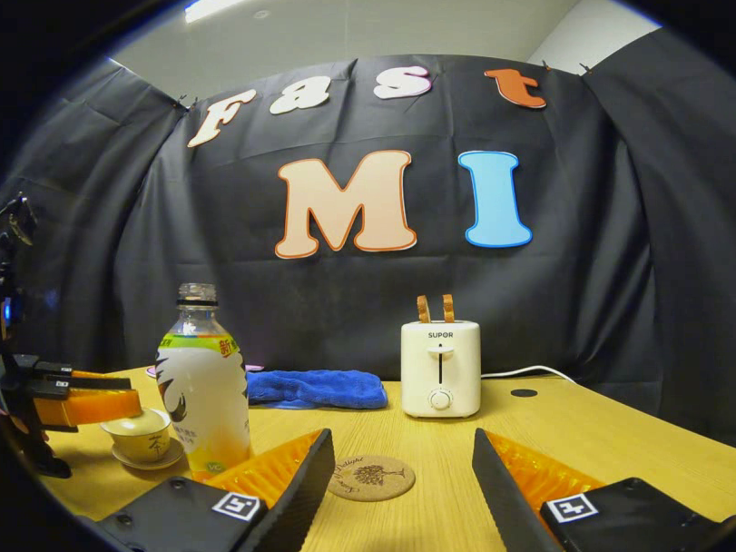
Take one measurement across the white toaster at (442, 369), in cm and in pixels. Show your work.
Real size: about 13.3 cm
Opposite edges: (401, 369), (480, 369)
Size in the image = 480 - 401 = 79 px
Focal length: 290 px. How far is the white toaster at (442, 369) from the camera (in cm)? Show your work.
Distance from the camera = focal length * real size / size in the image = 290 * 13.3 / 79 = 48.8 cm
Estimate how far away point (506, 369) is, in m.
0.80
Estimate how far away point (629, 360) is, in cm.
74.2
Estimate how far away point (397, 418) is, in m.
0.47
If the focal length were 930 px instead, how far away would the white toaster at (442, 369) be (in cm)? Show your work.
Distance from the camera = focal length * real size / size in the image = 930 * 13.3 / 79 = 156.6 cm
